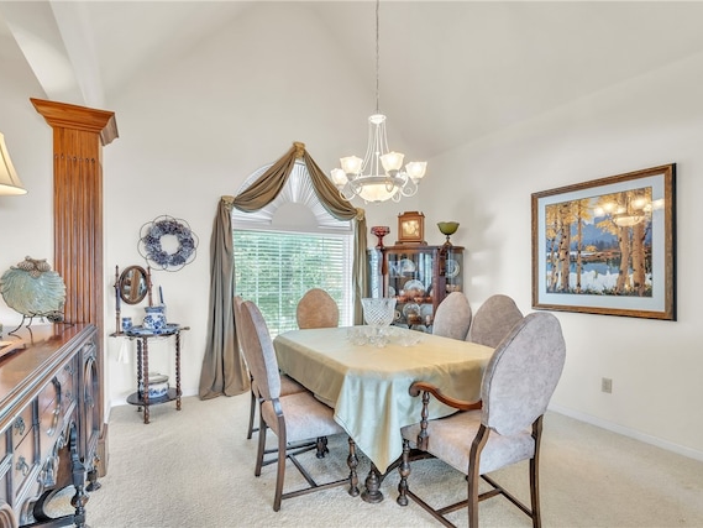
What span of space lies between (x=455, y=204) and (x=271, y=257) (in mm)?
2303

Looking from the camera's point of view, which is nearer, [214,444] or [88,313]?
[88,313]

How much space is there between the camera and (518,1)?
10.5 ft

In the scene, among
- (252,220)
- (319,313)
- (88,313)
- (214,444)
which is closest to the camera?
(88,313)

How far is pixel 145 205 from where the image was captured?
3.84 meters

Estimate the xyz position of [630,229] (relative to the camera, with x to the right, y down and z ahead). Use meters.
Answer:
(2.20, -0.27, 3.23)

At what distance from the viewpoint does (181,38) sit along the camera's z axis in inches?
141

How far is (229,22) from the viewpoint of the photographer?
410cm

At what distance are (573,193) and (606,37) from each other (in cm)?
121

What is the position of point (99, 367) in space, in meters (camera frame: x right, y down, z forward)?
(-1.64, 0.68, 2.57)

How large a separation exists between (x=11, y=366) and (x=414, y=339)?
225 cm

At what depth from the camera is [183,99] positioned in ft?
13.2

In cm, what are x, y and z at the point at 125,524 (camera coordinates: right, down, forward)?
(-114, 131, 199)

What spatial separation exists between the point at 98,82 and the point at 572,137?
3971 mm

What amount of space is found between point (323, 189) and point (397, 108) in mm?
1426

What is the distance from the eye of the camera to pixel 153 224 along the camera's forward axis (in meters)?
3.86

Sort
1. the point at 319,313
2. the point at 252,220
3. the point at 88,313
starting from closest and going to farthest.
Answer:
the point at 88,313
the point at 319,313
the point at 252,220

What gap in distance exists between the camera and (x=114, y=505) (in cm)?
215

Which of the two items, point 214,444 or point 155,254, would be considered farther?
point 155,254

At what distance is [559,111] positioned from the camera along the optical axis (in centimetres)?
378

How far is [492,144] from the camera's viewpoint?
14.6 ft

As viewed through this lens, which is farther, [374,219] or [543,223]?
[374,219]

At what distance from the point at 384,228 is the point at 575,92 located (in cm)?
230
